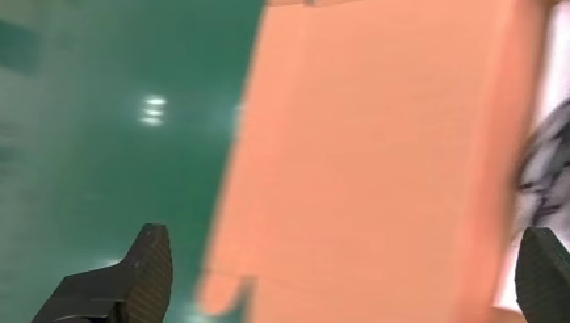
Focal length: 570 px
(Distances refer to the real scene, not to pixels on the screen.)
- need distance the point at [523, 99] to the point at [364, 180]
- Best guess: 144 mm.
- If I'm looking through this camera, how far away is the point at [441, 96]?
- Its depth is about 425 mm.
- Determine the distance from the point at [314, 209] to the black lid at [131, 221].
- There isn't a black lid in this view.
- Where in the image can you see the lid?
- [371, 179]
